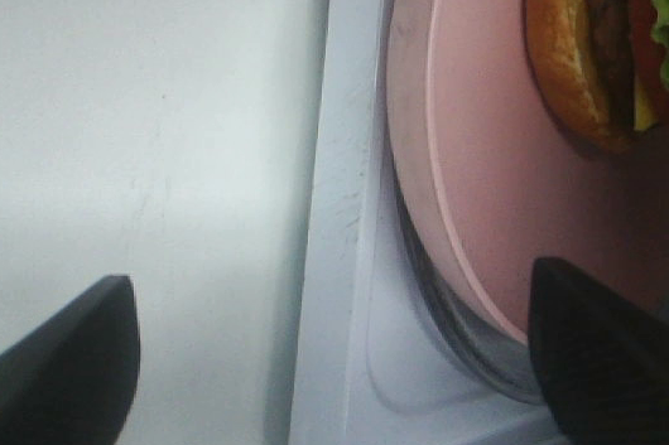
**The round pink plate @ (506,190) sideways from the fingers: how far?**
right: 3.0in

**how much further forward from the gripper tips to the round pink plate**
roughly 5.1in

